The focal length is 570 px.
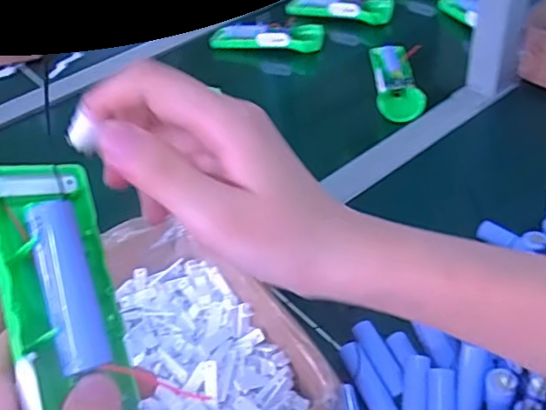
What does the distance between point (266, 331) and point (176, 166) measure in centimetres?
24.1

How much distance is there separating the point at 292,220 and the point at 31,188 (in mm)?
110

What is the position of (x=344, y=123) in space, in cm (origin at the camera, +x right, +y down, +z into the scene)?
(13.3, -15.0, 106.1)

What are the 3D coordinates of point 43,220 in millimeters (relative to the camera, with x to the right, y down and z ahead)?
(-88, 6, 221)

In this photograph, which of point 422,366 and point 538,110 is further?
point 538,110

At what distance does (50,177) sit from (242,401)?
0.214 meters

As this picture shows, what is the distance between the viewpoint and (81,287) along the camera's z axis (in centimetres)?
21.6

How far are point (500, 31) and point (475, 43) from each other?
0.036 m

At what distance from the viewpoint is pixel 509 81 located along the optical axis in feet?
2.262

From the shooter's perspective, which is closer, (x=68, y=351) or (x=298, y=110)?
(x=68, y=351)

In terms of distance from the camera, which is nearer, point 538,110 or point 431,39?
point 538,110

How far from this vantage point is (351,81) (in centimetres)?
101.4

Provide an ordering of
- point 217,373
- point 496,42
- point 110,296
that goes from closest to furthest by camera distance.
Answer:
point 110,296
point 217,373
point 496,42

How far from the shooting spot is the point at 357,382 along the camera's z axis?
0.423m

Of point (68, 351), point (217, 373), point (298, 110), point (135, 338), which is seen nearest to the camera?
point (68, 351)

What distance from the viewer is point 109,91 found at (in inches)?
8.57

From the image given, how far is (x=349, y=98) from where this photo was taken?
1.031 m

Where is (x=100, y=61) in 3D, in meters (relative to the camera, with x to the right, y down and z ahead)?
(-0.267, -0.222, 0.887)

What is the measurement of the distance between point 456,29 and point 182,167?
77.7 cm

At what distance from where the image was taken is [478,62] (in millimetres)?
682

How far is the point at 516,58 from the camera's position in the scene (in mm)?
681

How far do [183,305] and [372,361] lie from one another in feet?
0.506

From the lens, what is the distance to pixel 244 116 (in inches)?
8.79
